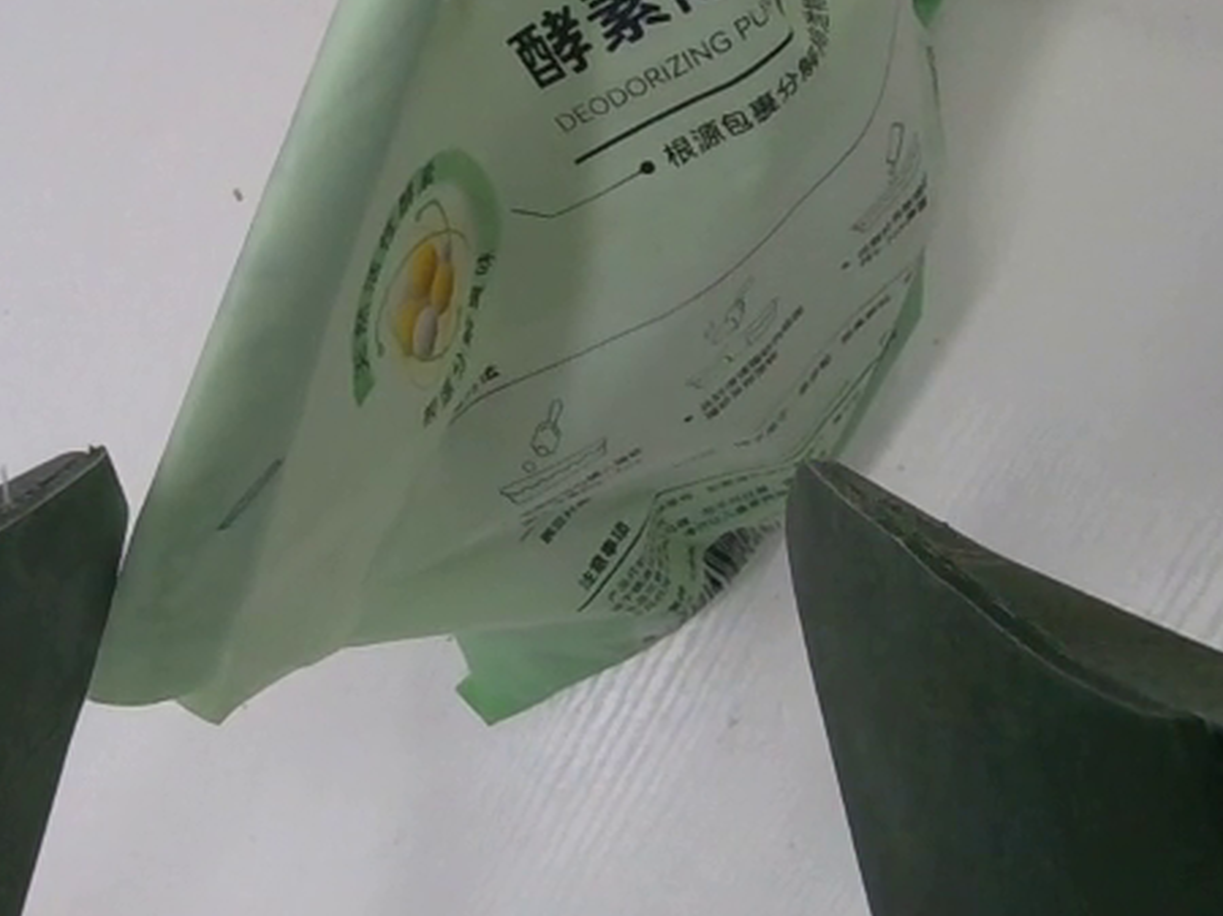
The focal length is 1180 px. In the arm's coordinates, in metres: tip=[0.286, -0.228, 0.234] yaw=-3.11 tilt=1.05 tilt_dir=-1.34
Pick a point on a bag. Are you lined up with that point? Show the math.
Bag: at (569, 305)
Where the gripper would land, going straight down: (637, 484)
Error right in the image ~ 0.002 m
Error up in the image ~ 0.028 m
Image right, in the arm's axes = (cos(yaw), sin(yaw)) = (cos(-3.11), sin(-3.11)) = (-1.000, -0.032)
Image up, in the arm's axes = (-sin(yaw), cos(yaw)) = (0.032, -1.000)
Move = error right * image right + error up * image up = 0.002 * (-1.000, -0.032) + 0.028 * (0.032, -1.000) = (-0.001, -0.028) m
Target = tip + move = (0.286, -0.228) + (-0.001, -0.028) = (0.285, -0.256) m
Length of the move = sqrt((-0.001)**2 + (-0.028)**2) = 0.028 m
Lined up (within 0.02 m)? 0.028 >= 0.02, so no
